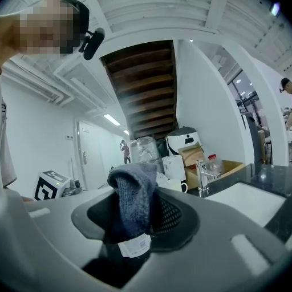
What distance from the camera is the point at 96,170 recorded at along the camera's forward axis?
7.381 ft

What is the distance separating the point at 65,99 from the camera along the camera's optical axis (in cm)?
123.6

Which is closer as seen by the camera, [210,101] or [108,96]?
[210,101]

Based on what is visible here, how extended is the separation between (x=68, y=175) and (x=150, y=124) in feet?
7.609

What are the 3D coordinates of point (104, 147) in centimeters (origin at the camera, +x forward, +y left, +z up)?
(296.8, 152.6, -7.9)

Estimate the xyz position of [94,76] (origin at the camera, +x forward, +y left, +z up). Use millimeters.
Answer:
(1131, 895, 1273)

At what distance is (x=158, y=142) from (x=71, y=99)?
2310 mm

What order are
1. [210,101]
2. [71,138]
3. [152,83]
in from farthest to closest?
[71,138] → [152,83] → [210,101]

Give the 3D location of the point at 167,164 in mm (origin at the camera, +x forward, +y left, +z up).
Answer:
(1134, -295, -240)

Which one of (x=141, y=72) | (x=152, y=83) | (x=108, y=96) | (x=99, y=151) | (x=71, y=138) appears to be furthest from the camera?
(x=99, y=151)

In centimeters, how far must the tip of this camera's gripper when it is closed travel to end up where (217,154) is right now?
139.9

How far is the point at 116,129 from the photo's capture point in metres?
4.377

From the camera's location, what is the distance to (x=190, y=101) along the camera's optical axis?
141.3 centimetres

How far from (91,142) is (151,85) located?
2.206m

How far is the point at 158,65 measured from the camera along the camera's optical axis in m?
1.196

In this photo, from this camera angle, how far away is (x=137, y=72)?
125.5 cm

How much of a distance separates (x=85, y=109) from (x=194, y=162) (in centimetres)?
297.9

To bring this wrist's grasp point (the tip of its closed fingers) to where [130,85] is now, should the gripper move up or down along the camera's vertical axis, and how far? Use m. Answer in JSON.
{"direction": "up", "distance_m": 1.215}

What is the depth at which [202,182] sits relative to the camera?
1.366 ft

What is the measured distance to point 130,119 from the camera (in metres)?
2.108

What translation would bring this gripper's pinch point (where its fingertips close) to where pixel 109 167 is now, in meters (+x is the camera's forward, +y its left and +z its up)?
(2.936, 1.344, -0.770)

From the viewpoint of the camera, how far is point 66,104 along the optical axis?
1.489 metres

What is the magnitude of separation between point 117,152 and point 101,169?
1.483m

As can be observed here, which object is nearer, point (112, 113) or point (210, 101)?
point (210, 101)

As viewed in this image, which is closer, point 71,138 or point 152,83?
point 152,83

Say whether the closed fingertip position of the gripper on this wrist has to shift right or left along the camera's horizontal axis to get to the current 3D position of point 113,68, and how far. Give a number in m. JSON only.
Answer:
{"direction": "left", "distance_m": 0.520}

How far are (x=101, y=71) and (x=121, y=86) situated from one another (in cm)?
48.4
